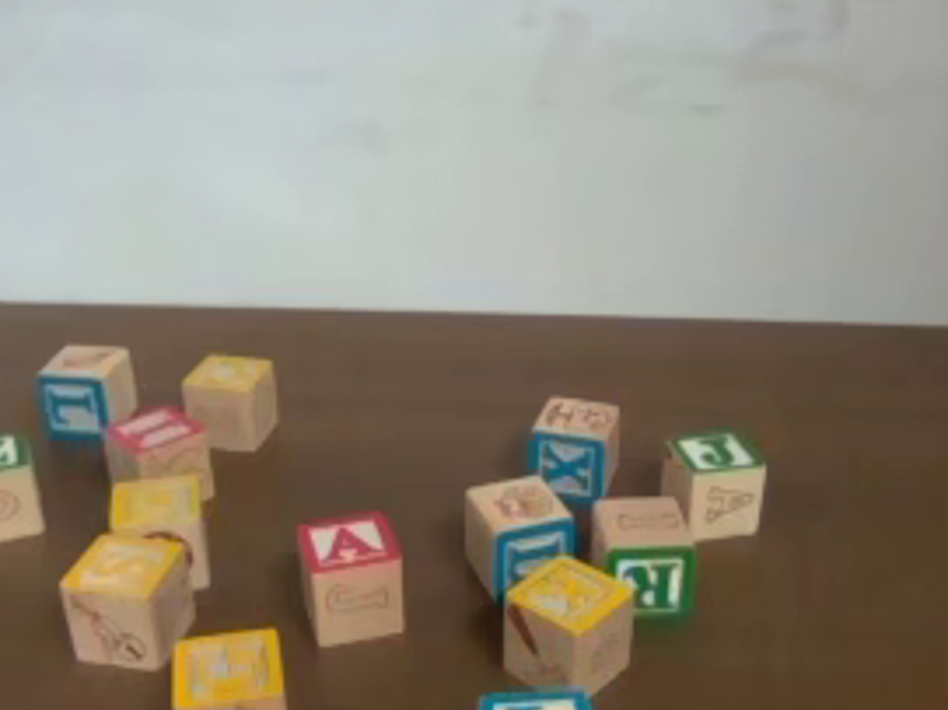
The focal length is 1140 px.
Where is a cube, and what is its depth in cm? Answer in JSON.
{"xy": [351, 568], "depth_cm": 37.0}
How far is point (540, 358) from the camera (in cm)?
57.9
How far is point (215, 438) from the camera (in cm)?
49.0
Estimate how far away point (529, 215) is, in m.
0.603
